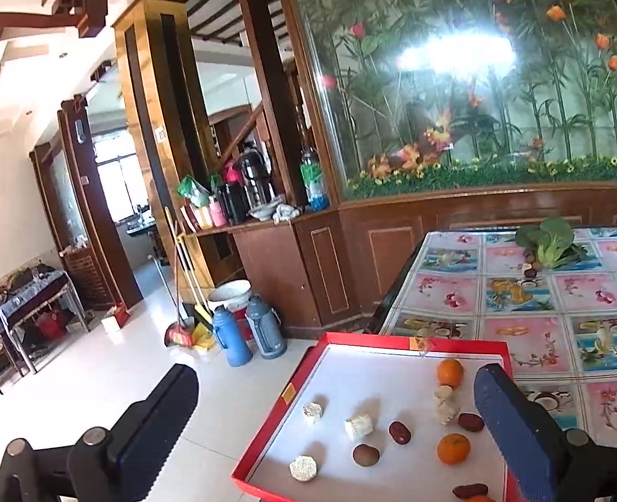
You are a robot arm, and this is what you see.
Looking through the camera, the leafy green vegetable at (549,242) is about 21 inches away.
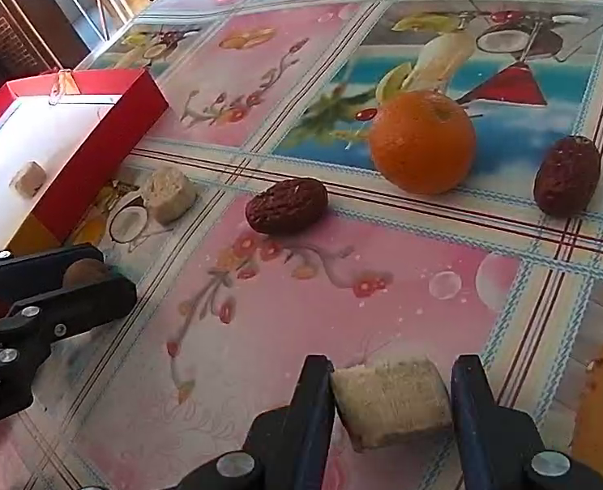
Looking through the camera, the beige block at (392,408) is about 4 inches away.
